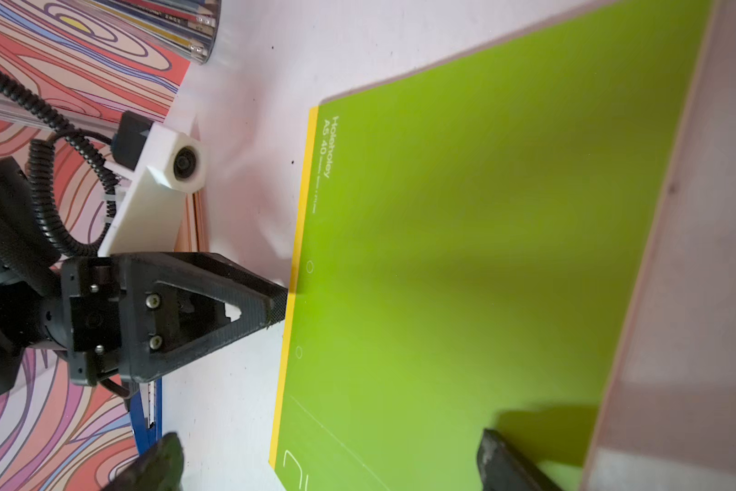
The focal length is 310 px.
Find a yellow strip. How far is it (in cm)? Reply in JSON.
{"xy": [313, 115], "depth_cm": 18.5}
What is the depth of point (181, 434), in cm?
43.1
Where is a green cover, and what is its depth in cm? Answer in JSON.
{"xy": [486, 170], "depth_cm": 10.2}
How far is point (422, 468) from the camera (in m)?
0.120
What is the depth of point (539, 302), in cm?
9.0
